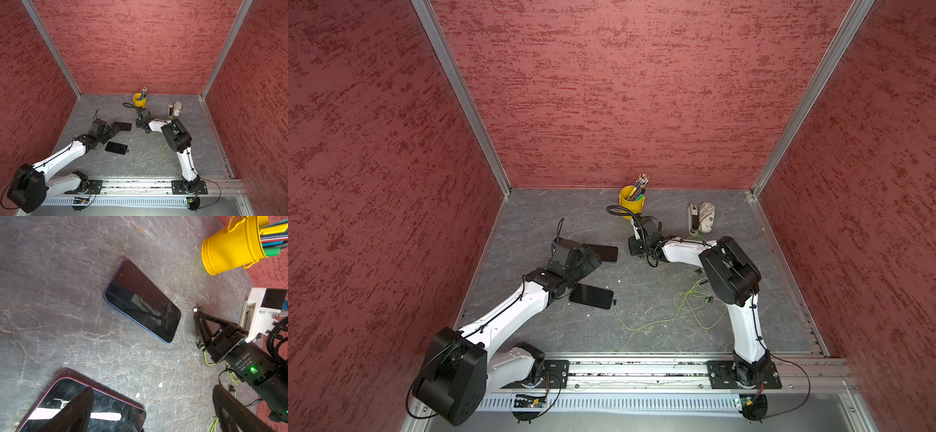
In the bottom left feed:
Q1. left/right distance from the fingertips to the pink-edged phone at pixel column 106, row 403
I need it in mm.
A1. Left 64 mm

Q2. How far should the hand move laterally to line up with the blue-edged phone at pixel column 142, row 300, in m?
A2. Left 0.017 m

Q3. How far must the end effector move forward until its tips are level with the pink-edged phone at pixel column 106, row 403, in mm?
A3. 38 mm

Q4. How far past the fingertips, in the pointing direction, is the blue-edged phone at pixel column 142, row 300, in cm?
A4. 13.0 cm

